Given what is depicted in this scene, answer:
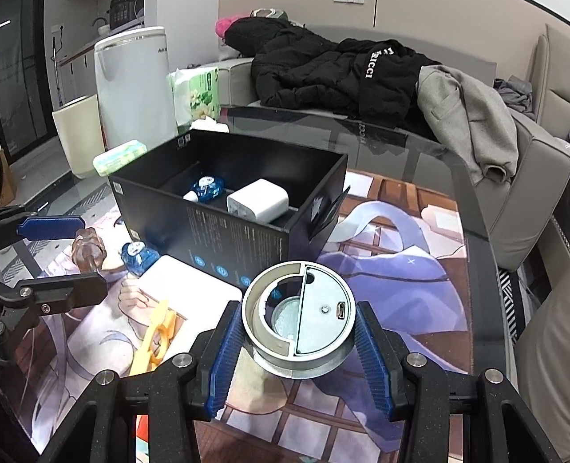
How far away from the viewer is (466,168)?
0.413 metres

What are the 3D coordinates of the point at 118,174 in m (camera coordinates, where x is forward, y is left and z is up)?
(0.208, 0.149, 0.052)

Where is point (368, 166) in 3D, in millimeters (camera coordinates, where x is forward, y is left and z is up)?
(375, -120, 95)

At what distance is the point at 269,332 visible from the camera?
0.348 feet

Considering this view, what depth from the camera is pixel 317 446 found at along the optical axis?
115 millimetres

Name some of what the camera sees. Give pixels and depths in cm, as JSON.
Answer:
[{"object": "screwdriver", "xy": [89, 251], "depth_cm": 14.6}, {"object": "white flat pack", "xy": [188, 294], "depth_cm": 19.1}, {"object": "box", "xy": [215, 239], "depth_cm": 17.2}]

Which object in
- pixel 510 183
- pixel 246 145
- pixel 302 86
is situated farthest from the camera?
pixel 302 86

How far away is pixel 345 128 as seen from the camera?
51.6 cm

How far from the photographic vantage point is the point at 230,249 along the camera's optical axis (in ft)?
0.560

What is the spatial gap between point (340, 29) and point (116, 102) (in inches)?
50.27

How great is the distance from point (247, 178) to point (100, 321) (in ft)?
0.658

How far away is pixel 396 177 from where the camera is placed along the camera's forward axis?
1.164 feet

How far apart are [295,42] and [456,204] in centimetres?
102.6

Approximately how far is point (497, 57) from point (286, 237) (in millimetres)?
1531

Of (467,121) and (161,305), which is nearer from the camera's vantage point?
(161,305)

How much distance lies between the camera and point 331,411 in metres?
0.131

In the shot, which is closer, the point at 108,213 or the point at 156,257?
the point at 156,257

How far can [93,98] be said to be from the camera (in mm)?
315
